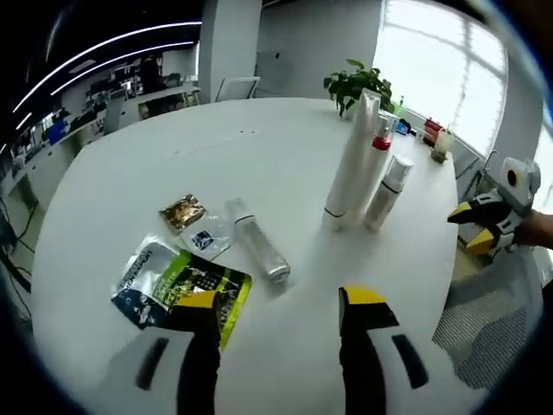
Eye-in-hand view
Question: Which of these two is further from the camera: pixel x=267, y=126, pixel x=156, y=227? Answer in a sentence.
Answer: Of the two, pixel x=267, y=126 and pixel x=156, y=227, the farther is pixel x=267, y=126.

Question: Which of these two is further from the camera: pixel x=314, y=260, pixel x=383, y=230? Answer in a sentence.
Answer: Of the two, pixel x=314, y=260 and pixel x=383, y=230, the farther is pixel x=383, y=230.

Question: Which of these two is further from the camera: pixel x=214, y=194, pixel x=314, y=315? Answer in a sentence.
Answer: Of the two, pixel x=214, y=194 and pixel x=314, y=315, the farther is pixel x=214, y=194.

